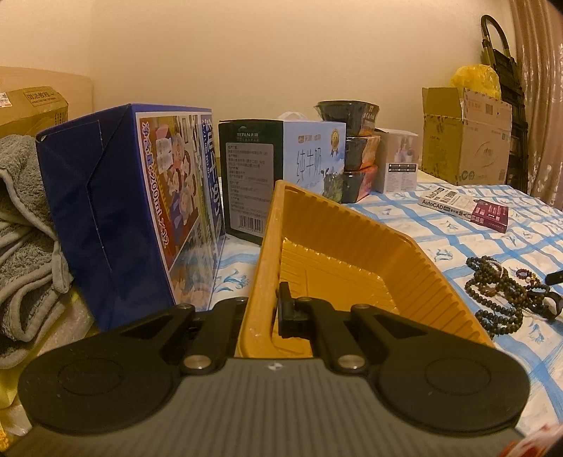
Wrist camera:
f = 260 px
> From where this photo was taken, how far away is pixel 438,25? No need to be exact.
100cm
> Which is more close to camera, pixel 189,325 or pixel 290,155?
pixel 189,325
> From the camera's viewpoint, is pixel 246,13 closer in than pixel 388,350? True or false?
false
> How do pixel 274,229 and pixel 153,71 compare, which is closer to the camera?
pixel 274,229
> Next, the distance between pixel 388,350 and pixel 274,229. No need to be exact.
14cm
